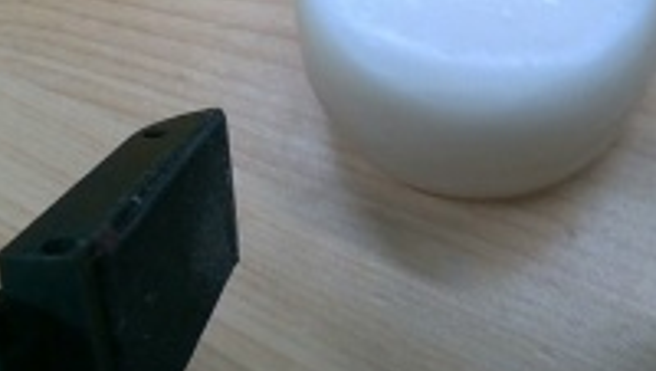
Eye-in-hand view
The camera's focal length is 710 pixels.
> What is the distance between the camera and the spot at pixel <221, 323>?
5.2 inches
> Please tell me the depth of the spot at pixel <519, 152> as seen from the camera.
4.4 inches
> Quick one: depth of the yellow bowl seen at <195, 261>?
I can't answer that: there isn't a yellow bowl in the photo.
